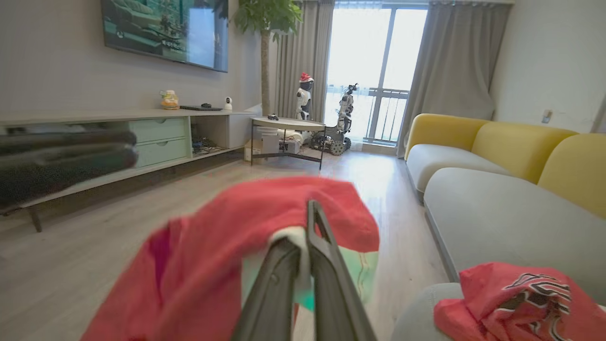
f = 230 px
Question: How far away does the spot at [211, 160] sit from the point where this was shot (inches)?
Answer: 97 in

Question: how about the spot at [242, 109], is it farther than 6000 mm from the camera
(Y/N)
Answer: N

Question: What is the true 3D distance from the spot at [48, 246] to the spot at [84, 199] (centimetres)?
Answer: 52 cm

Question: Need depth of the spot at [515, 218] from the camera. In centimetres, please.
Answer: 76 cm

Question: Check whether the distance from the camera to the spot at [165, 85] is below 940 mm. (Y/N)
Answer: N

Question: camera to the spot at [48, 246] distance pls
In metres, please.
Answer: 0.96 m

